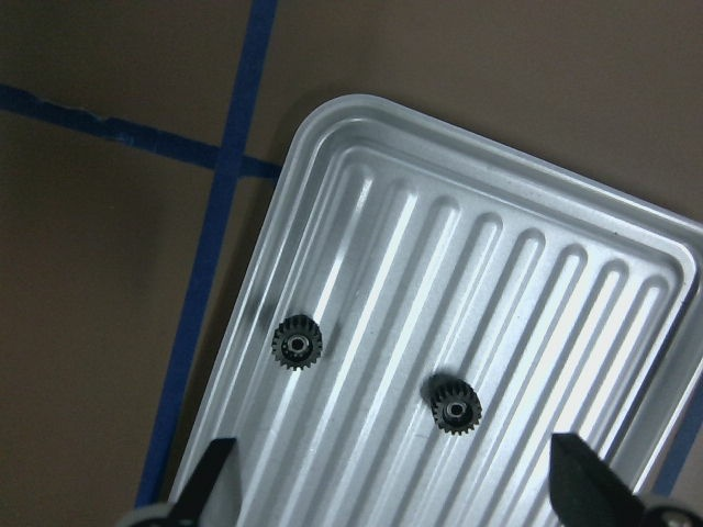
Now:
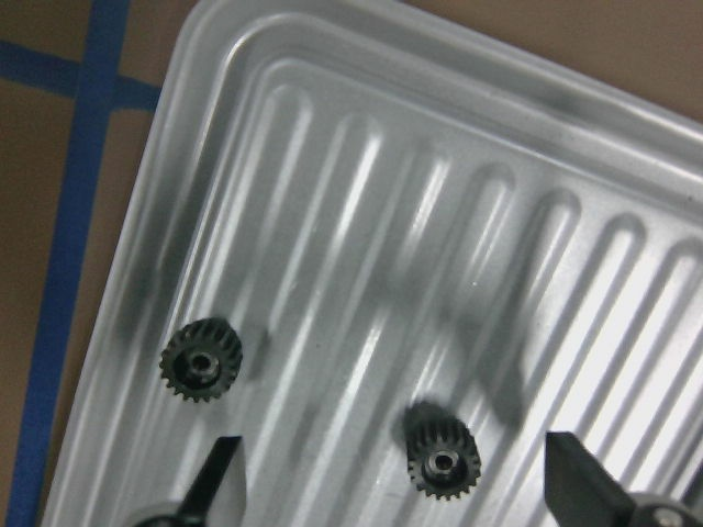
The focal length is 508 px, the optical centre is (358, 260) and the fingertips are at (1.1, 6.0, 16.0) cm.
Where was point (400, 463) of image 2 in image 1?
[426, 413]
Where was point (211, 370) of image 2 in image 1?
[304, 349]
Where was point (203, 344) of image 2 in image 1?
[300, 331]
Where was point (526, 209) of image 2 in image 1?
[510, 241]
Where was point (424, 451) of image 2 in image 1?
[444, 402]
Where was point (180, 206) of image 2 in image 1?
[286, 241]
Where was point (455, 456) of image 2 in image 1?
[464, 405]
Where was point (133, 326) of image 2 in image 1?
[251, 320]
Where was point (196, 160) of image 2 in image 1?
[295, 211]
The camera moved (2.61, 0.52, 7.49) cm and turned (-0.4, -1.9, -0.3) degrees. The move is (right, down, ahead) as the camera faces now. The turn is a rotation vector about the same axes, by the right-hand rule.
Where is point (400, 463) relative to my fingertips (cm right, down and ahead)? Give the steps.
Match in image 1: (426, 413)
Lens distortion: small
Without the rotation = (426, 413) rotated by (0.4, 1.9, 0.3) degrees = (442, 410)
Disparity in y = 410 - 463 = -53 px
Pixels from centre = 410 - 260 = 150 px
Depth = (focal length × move down - pixels from centre × move ahead) / disparity = (508 × 0.52 - 150 × 7.49) / (-53) = (264.16 - 1123.5) / (-53) = -859.34 / (-53) = 16.2 cm
Right of the camera = (x - centre x) × depth / focal length = (400 - 358) × 16.2 / 508 = 1.3 cm
Down from the camera = (y - centre y) × depth / focal length = (463 - 260) × 16.2 / 508 = 6.5 cm
From the fingertips = (right, down, depth) - fingertips = (1.3, 6.5, 16.2) - (1.1, 6.0, 16.0) = (0.2, 0.5, 0.2) cm
Between the fingers? yes
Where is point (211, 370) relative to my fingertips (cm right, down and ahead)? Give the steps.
Match in image 1: (304, 349)
Lens distortion: small
Without the rotation = (304, 349) rotated by (0.4, 1.9, 0.3) degrees = (321, 345)
Disparity in x = 321 - 211 = 110 px
Pixels from centre = 321 - 358 = -37 px
Depth = (focal length × move right - pixels from centre × move ahead) / disparity = (508 × 2.61 - (-37) × 7.49) / 110 = (1325.88 - (-277.13)) / 110 = 1603.01 / 110 = 14.6 cm
Right of the camera = (x - centre x) × depth / focal length = (211 - 358) × 14.6 / 508 = -4.2 cm
Down from the camera = (y - centre y) × depth / focal length = (370 - 260) × 14.6 / 508 = 3.2 cm
From the fingertips = (right, down, depth) - fingertips = (-4.2, 3.2, 14.6) - (1.1, 6.0, 16.0) = (-5.3, -2.8, -1.4) cm
Between the fingers? no
